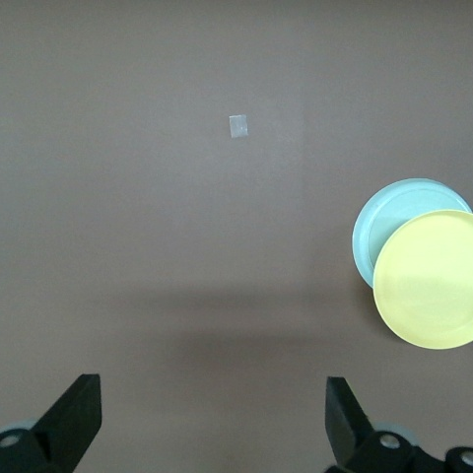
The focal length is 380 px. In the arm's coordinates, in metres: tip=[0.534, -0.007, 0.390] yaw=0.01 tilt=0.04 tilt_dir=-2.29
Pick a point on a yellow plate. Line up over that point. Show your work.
Yellow plate: at (444, 263)
Spot straight below the gripper: (239, 251)
Gap right in the image ≈ 0.268 m
Gap up in the image ≈ -0.012 m
Image right, in the arm's axes = (cos(yaw), sin(yaw)) = (cos(0.01), sin(0.01)) = (1.000, 0.010)
Image up, in the arm's axes = (-sin(yaw), cos(yaw)) = (-0.010, 1.000)
Move = gap right * image right + gap up * image up = 0.268 * (1.000, 0.010) + (-0.012) * (-0.010, 1.000) = (0.268, -0.009) m
Target = tip + move = (0.534, -0.007) + (0.268, -0.009) = (0.802, -0.016) m
Length of the move = sqrt(0.268^2 + (-0.009)^2) = 0.268 m
Lined up before moving (within 0.02 m)? 0.268 >= 0.02, so no
